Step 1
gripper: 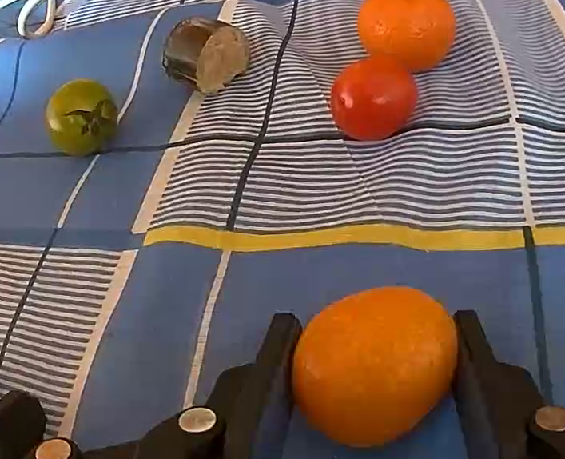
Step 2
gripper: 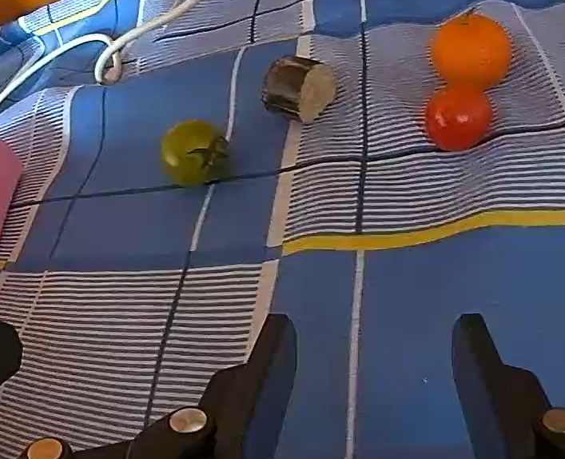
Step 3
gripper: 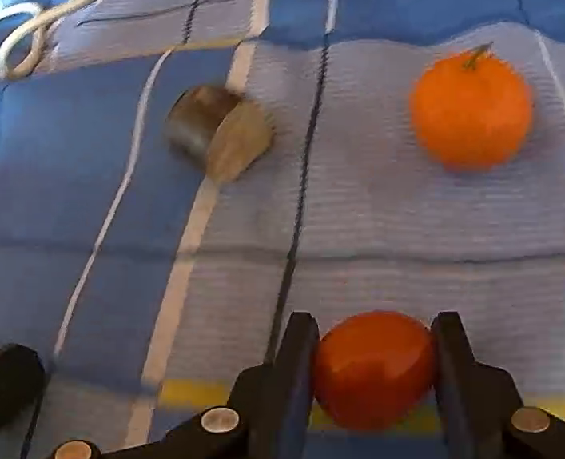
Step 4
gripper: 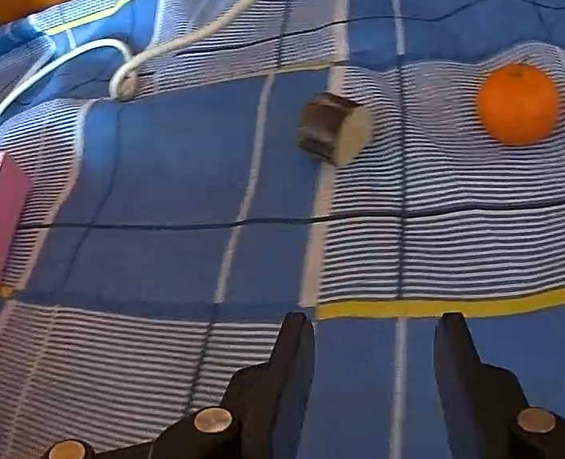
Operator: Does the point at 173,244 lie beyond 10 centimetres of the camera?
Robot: yes
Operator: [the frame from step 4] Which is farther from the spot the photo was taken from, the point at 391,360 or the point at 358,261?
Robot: the point at 358,261
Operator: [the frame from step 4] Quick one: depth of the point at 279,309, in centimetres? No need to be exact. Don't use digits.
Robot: twenty centimetres
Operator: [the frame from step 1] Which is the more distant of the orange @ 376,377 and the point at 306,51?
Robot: the point at 306,51
